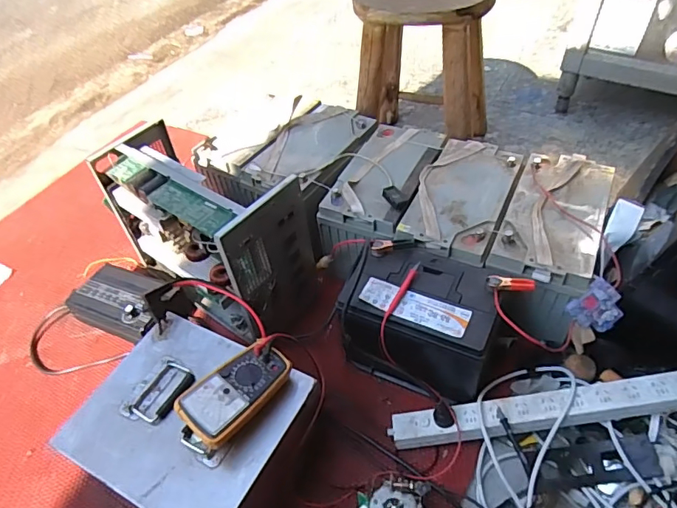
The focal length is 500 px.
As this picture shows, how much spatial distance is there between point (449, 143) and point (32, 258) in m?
1.039

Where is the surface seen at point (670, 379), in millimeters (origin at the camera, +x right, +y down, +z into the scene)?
(515, 195, 775)

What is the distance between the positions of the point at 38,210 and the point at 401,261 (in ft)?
3.503

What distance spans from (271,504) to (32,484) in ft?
1.483

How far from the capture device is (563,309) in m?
0.843

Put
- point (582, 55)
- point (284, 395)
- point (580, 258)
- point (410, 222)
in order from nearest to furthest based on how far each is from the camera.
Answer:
1. point (284, 395)
2. point (580, 258)
3. point (410, 222)
4. point (582, 55)

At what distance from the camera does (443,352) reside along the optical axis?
85.6cm

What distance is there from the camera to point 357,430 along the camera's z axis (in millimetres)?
862

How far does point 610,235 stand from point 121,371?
0.851 m

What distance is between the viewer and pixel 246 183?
108.4cm

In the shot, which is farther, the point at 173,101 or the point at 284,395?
the point at 173,101

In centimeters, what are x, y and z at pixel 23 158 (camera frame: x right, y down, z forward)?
(-107.4, -32.6, 169.2)

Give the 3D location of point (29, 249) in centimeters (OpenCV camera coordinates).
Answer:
(-77.6, -1.0, 124.9)

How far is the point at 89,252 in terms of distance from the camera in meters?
1.252

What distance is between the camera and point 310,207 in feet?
3.289

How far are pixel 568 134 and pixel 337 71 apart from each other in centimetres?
81.1

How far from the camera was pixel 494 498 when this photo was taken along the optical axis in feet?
2.545

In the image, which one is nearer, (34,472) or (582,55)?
(34,472)

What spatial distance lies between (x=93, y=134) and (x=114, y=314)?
91.7cm

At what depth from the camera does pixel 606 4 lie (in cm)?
128.6

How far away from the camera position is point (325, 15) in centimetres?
222.7

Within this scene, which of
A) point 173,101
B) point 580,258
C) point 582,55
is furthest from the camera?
point 173,101

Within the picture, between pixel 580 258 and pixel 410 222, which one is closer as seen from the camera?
pixel 580 258
